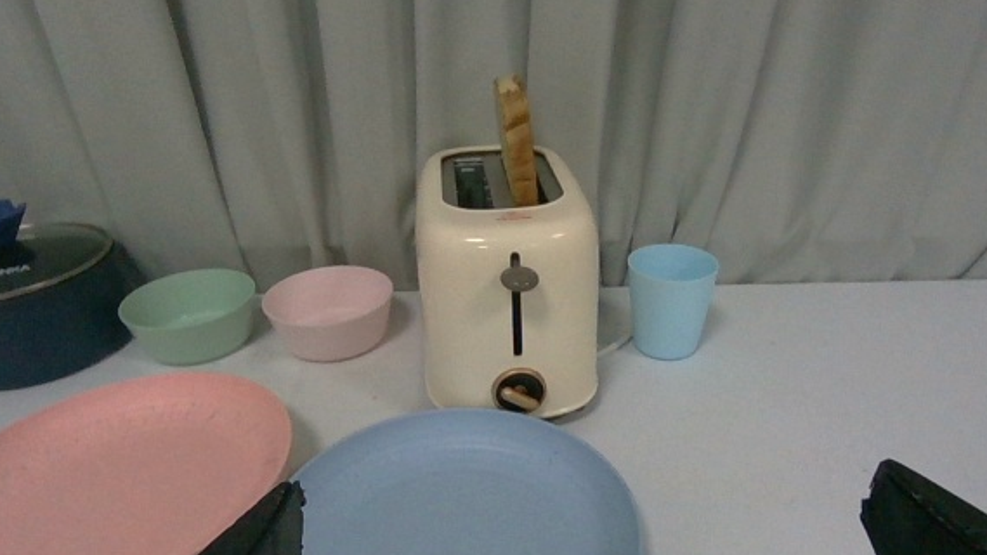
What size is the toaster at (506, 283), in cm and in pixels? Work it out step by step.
Physical size ≈ 17.4 cm
Edges: (506, 182), (506, 408)
Size in pixels = 408 - 182 = 226 px
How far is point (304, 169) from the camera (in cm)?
63.0
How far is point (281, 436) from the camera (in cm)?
49.5
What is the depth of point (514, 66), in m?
0.595
